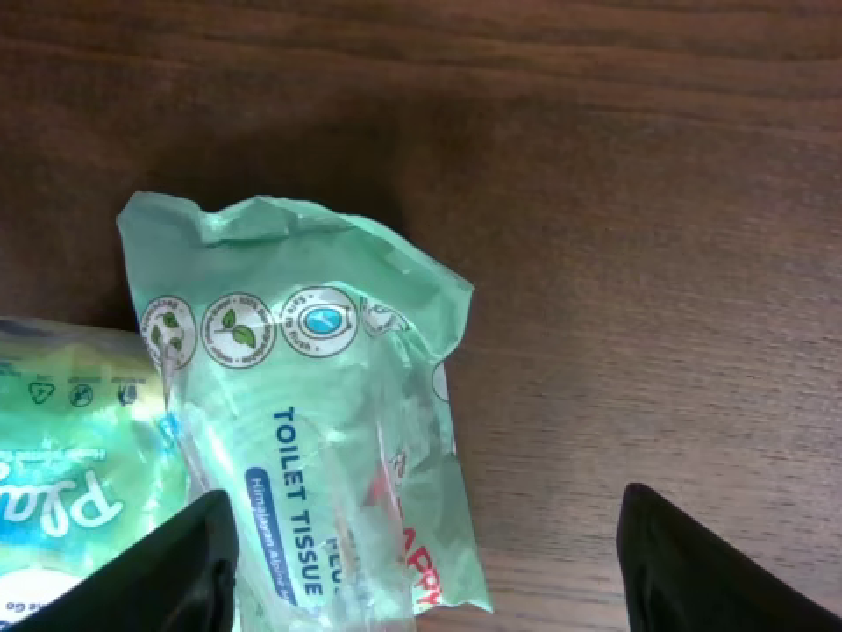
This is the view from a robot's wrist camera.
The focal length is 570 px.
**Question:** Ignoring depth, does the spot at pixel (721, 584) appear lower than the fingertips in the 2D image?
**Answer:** yes

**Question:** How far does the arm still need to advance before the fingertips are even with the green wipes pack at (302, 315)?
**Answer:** 0.024 meters

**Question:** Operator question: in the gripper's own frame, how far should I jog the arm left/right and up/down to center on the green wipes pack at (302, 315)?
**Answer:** left: 0.023 meters, up: 0.026 meters

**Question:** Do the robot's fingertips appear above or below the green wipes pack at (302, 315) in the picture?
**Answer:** below

